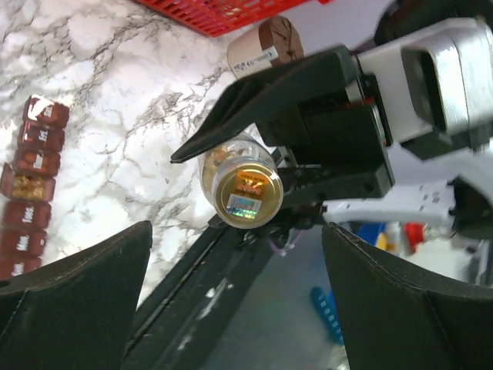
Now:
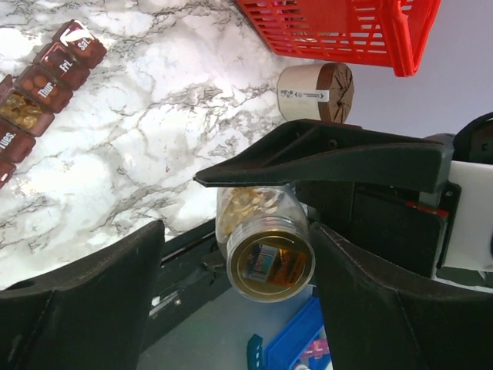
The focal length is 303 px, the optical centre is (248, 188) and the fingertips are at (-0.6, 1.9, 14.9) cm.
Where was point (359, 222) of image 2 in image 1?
[317, 139]
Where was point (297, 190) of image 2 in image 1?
[264, 138]
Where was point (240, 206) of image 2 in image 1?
[216, 167]
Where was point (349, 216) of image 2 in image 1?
[308, 138]
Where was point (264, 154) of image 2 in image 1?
[220, 120]
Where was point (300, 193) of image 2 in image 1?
[267, 140]
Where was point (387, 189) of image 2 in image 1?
[325, 103]
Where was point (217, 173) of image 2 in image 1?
[186, 148]
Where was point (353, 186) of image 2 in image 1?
[298, 112]
